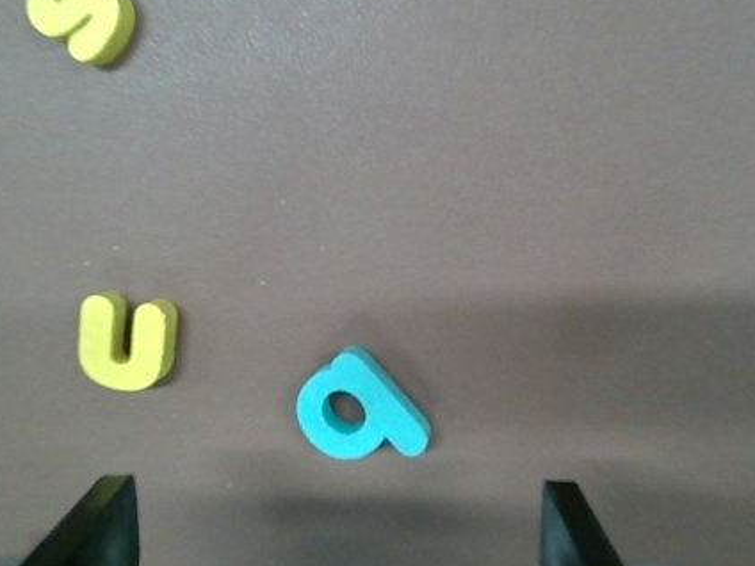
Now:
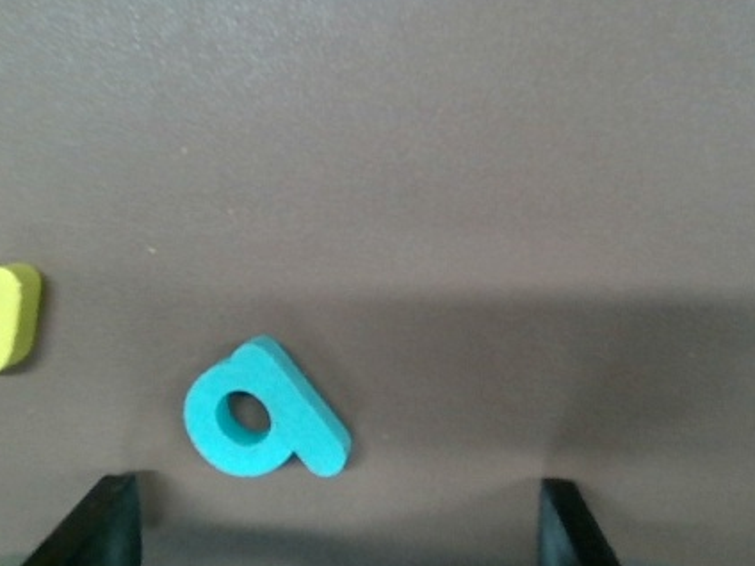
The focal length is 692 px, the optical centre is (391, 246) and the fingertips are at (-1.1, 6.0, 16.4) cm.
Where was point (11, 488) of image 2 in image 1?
[162, 478]
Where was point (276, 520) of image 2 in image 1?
[374, 493]
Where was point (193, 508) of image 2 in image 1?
[307, 486]
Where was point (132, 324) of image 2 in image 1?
[250, 343]
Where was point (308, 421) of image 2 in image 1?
[395, 412]
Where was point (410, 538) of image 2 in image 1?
[483, 505]
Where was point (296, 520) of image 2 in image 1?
[390, 493]
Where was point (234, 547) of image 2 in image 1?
[340, 516]
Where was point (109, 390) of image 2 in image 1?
[234, 395]
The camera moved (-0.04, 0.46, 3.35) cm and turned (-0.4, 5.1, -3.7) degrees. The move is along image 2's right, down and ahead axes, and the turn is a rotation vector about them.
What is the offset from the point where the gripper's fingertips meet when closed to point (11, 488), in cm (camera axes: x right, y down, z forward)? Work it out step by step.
Match in image 1: (162, 478)
Lens distortion: small
Corrected for the turn = (162, 478) rotated by (0.4, -5.1, 3.7) degrees = (77, 463)
Shift in x = 77 - 11 = 66 px
Pixels from centre = 77 - 391 = -314 px
Depth = (focal length * move right - pixels from centre * move ahead) / shift = (692 * (-0.04) - (-314) * 3.35) / 66 = (-27.68 - (-1051.9)) / 66 = 1024.22 / 66 = 15.5 cm
Right of the camera = (x - centre x) * depth / focal length = (11 - 391) * 15.5 / 692 = -8.5 cm
Down from the camera = (y - centre y) * depth / focal length = (488 - 246) * 15.5 / 692 = 5.4 cm
From the fingertips = (right, down, depth) - fingertips = (-8.5, 5.4, 15.5) - (-1.1, 6.0, 16.4) = (-7.4, -0.6, -0.9) cm
Between the fingers? no
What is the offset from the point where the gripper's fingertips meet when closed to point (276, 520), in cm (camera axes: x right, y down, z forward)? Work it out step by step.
Match in image 1: (374, 493)
Lens distortion: small
Corrected for the turn = (374, 493) rotated by (0.4, -5.1, 3.7) degrees = (296, 486)
Shift in y = 486 - 520 = -34 px
Pixels from centre = 486 - 246 = 240 px
Depth = (focal length * move down - pixels from centre * move ahead) / shift = (692 * 0.46 - 240 * 3.35) / (-34) = (318.32 - 804) / (-34) = -485.68 / (-34) = 14.3 cm
Right of the camera = (x - centre x) * depth / focal length = (276 - 391) * 14.3 / 692 = -2.4 cm
Down from the camera = (y - centre y) * depth / focal length = (520 - 246) * 14.3 / 692 = 5.7 cm
From the fingertips = (right, down, depth) - fingertips = (-2.4, 5.7, 14.3) - (-1.1, 6.0, 16.4) = (-1.3, -0.3, -2.1) cm
Between the fingers? yes
